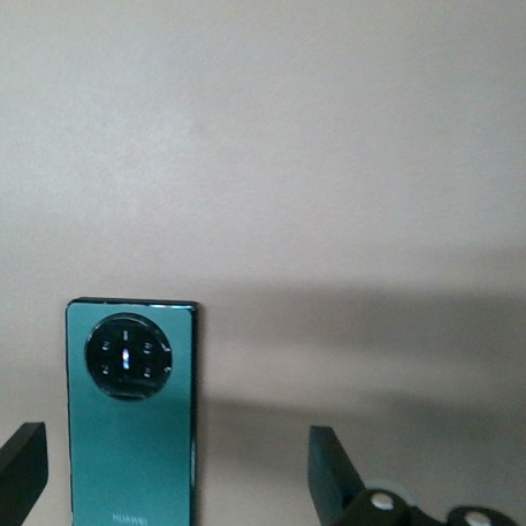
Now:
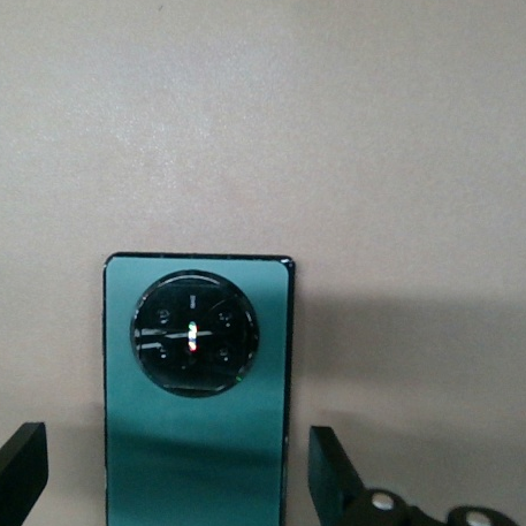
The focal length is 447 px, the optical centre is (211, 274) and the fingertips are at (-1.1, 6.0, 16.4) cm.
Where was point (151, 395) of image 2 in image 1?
[99, 399]
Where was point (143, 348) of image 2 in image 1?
[92, 367]
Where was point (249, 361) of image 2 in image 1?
[165, 377]
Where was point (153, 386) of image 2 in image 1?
[100, 393]
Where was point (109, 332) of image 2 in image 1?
[70, 356]
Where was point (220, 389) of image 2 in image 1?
[145, 396]
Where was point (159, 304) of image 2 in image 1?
[103, 336]
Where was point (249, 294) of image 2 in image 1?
[164, 329]
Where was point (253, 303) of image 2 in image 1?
[167, 336]
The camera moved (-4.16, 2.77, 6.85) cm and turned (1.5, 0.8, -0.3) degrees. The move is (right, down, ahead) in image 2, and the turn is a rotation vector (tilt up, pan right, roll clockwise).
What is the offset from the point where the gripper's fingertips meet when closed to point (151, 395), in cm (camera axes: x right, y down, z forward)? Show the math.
Same point in image 1: (99, 399)
Lens distortion: small
With the camera's turn undone = (99, 399) rotated by (-1.5, -0.8, 0.3) degrees = (91, 412)
Shift in x = 91 − 151 = -60 px
Pixels from centre = 91 − 211 = -120 px
Depth = (focal length × move right − pixels from centre × move ahead) ÷ shift = (447 × (-4.16) − (-120) × 6.85) ÷ (-60) = (-1859.52 − (-822)) ÷ (-60) = -1037.52 ÷ (-60) = 17.3 cm
Right of the camera = (x − centre x) × depth ÷ focal length = (151 − 211) × 17.3 ÷ 447 = -2.3 cm
Down from the camera = (y − centre y) × depth ÷ focal length = (395 − 274) × 17.3 ÷ 447 = 4.7 cm
From the fingertips = (right, down, depth) − fingertips = (-2.3, 4.7, 17.3) − (-1.1, 6.0, 16.4) = (-1.2, -1.3, 0.9) cm
Would the fingertips close on that exact spot? maybe
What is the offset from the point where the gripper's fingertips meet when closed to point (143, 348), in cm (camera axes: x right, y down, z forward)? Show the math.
Same point in image 1: (92, 367)
Lens distortion: small
With the camera's turn undone = (92, 367) rotated by (-1.5, -0.8, 0.3) degrees = (84, 379)
Shift in x = 84 − 143 = -59 px
Pixels from centre = 84 − 211 = -127 px
Depth = (focal length × move right − pixels from centre × move ahead) ÷ shift = (447 × (-4.16) − (-127) × 6.85) ÷ (-59) = (-1859.52 − (-869.95)) ÷ (-59) = -989.57 ÷ (-59) = 16.8 cm
Right of the camera = (x − centre x) × depth ÷ focal length = (143 − 211) × 16.8 ÷ 447 = -2.6 cm
Down from the camera = (y − centre y) × depth ÷ focal length = (348 − 274) × 16.8 ÷ 447 = 2.8 cm
From the fingertips = (right, down, depth) − fingertips = (-2.6, 2.8, 16.8) − (-1.1, 6.0, 16.4) = (-1.5, -3.2, 0.4) cm
Would the fingertips close on that exact spot? no
